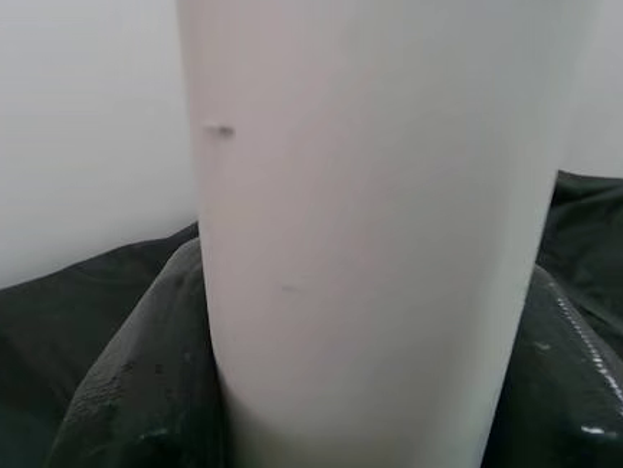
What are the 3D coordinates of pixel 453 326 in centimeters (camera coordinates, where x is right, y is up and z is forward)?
(1.4, -0.9, 5.7)

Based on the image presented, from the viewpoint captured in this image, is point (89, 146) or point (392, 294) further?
point (89, 146)

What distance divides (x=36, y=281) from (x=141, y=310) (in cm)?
49.9

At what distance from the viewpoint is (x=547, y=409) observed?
0.189 ft

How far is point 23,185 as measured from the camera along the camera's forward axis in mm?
457

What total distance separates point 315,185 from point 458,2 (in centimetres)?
2.2

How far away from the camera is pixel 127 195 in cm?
52.2

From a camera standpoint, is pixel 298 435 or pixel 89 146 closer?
pixel 298 435

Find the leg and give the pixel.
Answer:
[369,241]

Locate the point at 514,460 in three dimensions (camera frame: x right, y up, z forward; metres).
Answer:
(0.021, -0.023, 0.060)

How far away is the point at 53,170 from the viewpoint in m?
0.469

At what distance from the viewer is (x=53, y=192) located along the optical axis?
0.476m

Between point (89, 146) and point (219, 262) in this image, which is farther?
point (89, 146)

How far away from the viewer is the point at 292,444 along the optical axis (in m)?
0.063

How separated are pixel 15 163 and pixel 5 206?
37 mm

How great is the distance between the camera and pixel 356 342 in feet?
0.184

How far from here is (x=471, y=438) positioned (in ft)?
0.208

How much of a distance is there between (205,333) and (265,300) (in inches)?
0.46
